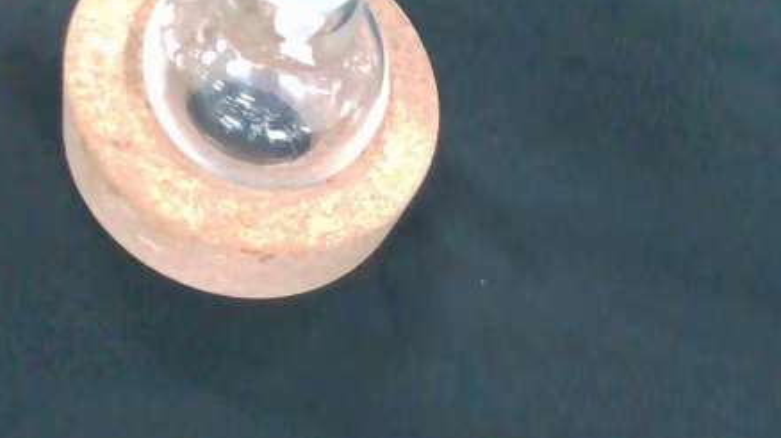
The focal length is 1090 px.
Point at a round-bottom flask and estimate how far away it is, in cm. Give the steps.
Position in the image: (266, 68)
Endpoints: (145, 52), (386, 57)
Size in the image = sqrt((386 - 145)^2 + (57 - 52)^2) = 241 px
Real size: about 4.9 cm
Depth = focal length * real size / size in the image = 1090 * 4.9 / 241 = 22.2 cm
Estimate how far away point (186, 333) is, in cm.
24.0
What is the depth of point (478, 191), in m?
0.278
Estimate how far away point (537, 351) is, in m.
0.271
